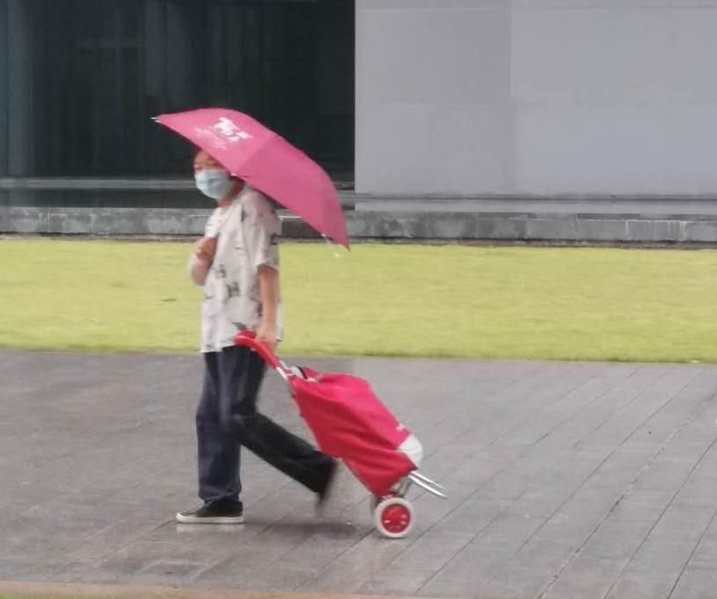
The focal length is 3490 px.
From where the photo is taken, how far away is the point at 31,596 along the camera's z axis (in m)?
12.7

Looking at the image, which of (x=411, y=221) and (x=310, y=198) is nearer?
(x=310, y=198)

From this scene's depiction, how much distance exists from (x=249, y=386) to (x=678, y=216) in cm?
3137

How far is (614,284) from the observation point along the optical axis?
3628 cm

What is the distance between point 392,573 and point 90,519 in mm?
2386

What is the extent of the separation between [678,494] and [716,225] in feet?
91.3

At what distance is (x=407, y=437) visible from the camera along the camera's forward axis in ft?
48.9

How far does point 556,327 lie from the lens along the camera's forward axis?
97.7 ft

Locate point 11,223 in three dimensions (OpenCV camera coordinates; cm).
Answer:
(-476, -105, 4791)

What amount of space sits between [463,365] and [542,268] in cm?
1373

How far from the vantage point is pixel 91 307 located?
32807mm

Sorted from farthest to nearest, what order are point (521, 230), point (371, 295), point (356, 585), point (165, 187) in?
point (165, 187) → point (521, 230) → point (371, 295) → point (356, 585)

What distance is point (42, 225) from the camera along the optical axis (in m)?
47.8

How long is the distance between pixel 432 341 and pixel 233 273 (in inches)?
534

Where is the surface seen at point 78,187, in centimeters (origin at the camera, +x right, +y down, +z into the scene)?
(-604, -242, 7522)

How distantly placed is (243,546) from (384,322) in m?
16.1

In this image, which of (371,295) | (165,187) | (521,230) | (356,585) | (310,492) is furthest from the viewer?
(165,187)

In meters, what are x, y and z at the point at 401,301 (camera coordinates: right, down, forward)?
(0.41, 0.02, 33.69)

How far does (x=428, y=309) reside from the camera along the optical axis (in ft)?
106

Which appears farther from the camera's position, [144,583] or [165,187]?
[165,187]

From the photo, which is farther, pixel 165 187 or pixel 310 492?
pixel 165 187

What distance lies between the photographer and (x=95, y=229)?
4740cm

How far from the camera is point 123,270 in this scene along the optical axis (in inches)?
1541
